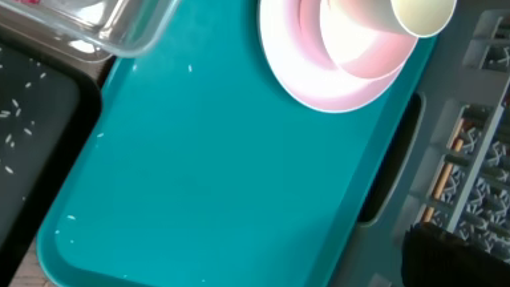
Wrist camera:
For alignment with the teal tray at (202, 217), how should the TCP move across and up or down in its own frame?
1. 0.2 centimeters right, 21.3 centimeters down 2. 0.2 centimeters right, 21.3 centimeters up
1
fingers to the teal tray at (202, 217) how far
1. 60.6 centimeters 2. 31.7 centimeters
2
